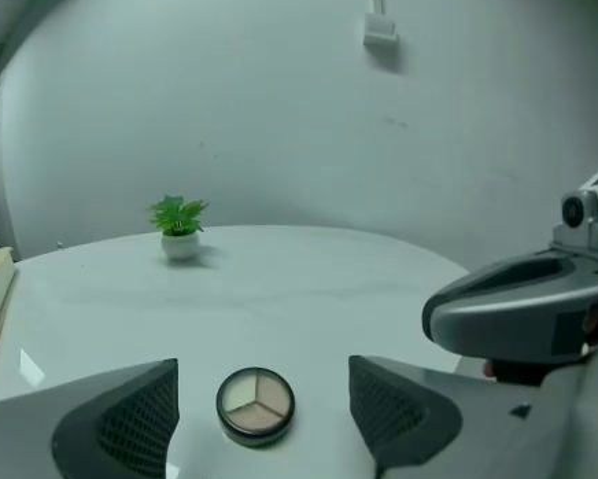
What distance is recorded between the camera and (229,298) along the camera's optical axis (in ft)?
0.764

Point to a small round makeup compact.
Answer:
(255,404)

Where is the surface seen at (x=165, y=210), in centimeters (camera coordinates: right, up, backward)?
(-20.8, 4.9, -28.3)

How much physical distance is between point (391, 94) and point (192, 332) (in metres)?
0.721

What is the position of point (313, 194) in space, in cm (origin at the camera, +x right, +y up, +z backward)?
(4.5, 13.9, -63.7)

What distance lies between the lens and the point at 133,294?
0.664 ft

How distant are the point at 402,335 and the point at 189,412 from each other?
8.40 inches

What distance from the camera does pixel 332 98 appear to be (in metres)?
0.545

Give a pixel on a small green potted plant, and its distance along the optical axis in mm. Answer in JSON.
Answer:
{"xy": [180, 225], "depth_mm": 284}

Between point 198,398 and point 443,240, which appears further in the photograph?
point 443,240

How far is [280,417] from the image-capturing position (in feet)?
0.296

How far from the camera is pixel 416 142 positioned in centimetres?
55.8

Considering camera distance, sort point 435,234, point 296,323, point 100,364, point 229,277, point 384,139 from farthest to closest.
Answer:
point 435,234 → point 384,139 → point 229,277 → point 296,323 → point 100,364

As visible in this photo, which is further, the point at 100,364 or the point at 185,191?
the point at 185,191

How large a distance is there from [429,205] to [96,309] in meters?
0.800

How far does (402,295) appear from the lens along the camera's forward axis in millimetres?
288

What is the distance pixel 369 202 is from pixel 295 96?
38.1cm

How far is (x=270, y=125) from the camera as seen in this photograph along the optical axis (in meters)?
0.586

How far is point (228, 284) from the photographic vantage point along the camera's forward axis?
0.261 metres
